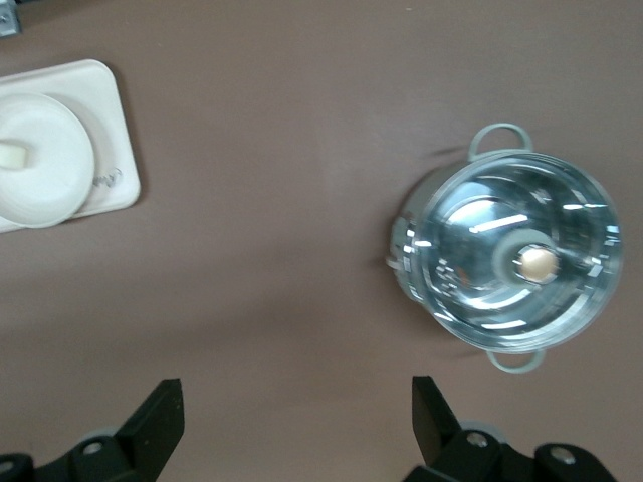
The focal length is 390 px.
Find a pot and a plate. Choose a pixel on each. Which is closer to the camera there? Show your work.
Pot: pixel (505, 238), depth ≈ 43.5 cm
Plate: pixel (41, 195), depth ≈ 59.9 cm
Comparison: 43.5 < 59.9
Closer to the camera: pot
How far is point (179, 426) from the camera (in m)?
0.145
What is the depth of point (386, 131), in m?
0.570
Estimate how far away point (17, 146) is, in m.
0.592
